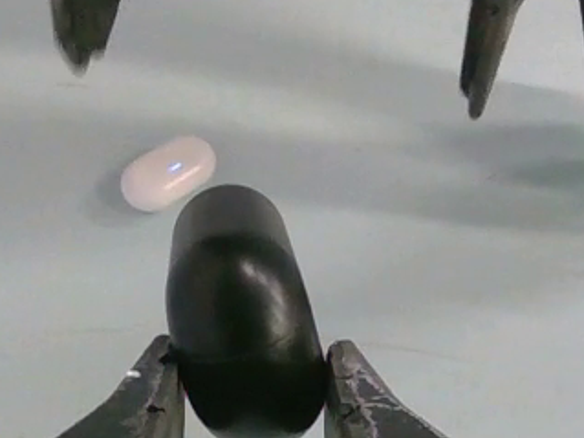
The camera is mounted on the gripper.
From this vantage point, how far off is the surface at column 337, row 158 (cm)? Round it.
56 cm
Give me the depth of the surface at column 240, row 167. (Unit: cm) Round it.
55 cm
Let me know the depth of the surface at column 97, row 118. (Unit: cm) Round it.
57 cm
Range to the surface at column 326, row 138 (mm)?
568 mm
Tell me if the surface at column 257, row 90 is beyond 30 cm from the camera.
yes
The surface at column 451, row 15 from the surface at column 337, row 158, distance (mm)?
188 mm
